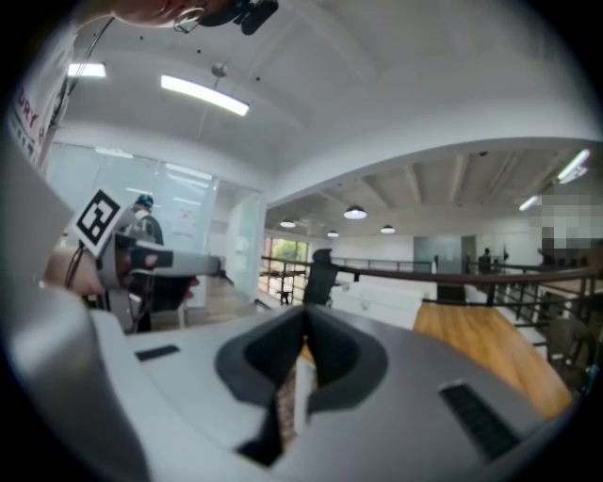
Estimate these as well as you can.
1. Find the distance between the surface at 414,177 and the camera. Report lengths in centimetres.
359.4cm
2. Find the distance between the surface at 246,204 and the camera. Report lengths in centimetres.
335.1cm
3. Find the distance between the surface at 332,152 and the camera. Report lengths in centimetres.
186.3cm
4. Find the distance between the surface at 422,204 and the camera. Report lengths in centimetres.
503.3cm
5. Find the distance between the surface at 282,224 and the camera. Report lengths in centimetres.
555.0cm
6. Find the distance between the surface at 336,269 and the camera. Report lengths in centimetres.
135.8cm
